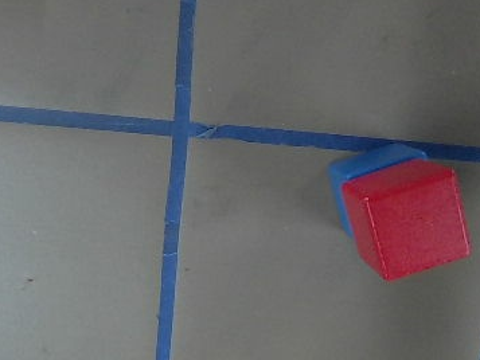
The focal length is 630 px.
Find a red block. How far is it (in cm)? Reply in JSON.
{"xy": [405, 210], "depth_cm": 32.9}
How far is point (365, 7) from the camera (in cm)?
38.9
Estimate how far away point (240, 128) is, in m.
0.406
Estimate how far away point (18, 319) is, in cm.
43.3
